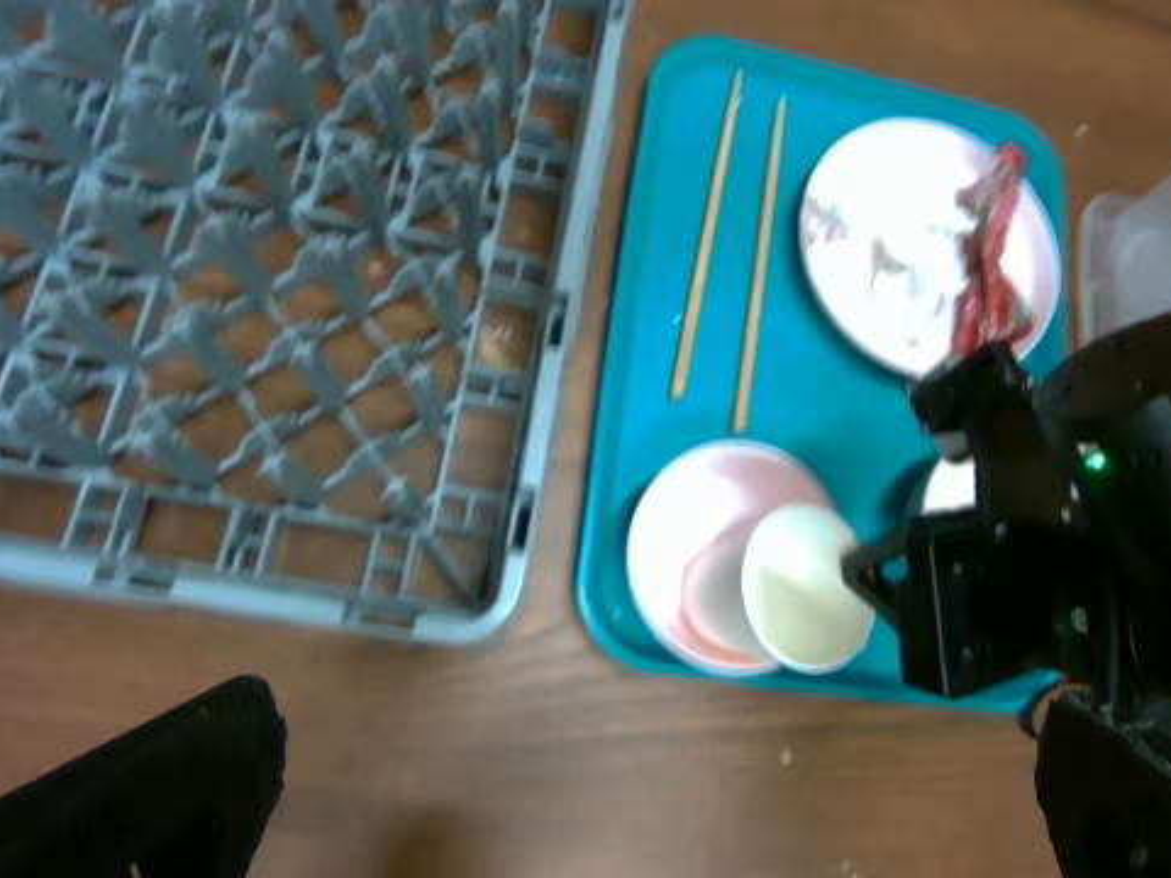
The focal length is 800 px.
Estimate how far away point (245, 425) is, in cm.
41.8
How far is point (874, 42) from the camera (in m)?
0.57
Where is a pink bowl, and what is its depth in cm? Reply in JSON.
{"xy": [735, 479], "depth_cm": 43.3}
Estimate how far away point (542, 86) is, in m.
0.49
